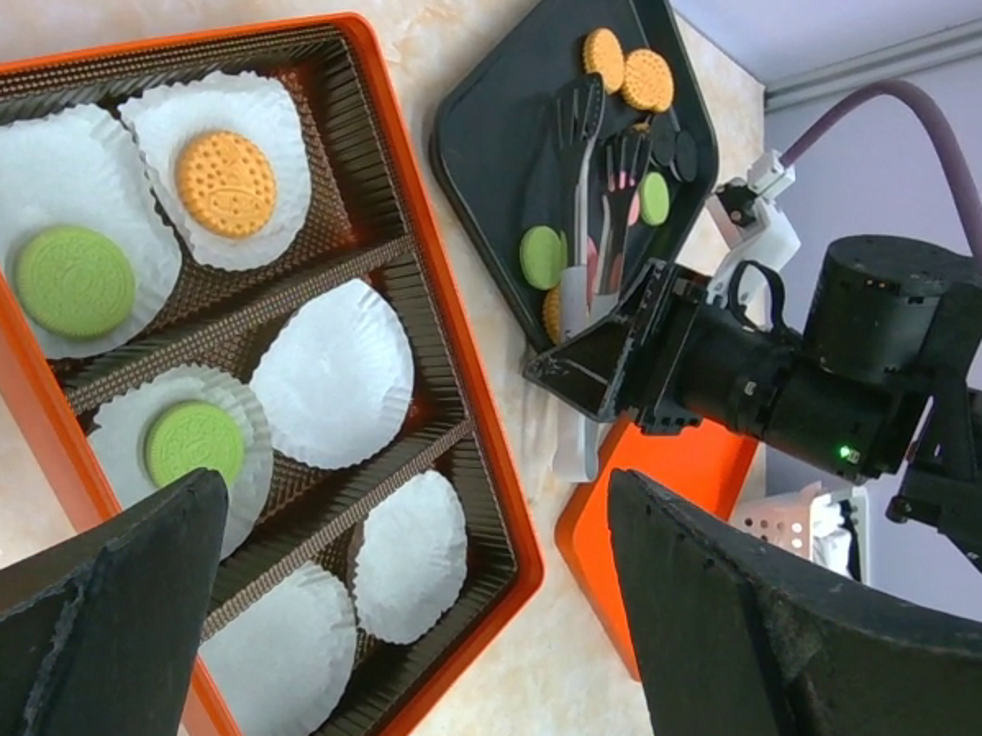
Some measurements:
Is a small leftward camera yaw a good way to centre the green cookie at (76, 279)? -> Yes
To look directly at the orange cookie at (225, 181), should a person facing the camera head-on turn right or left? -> Right
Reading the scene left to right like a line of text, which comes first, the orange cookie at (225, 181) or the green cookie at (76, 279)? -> The green cookie
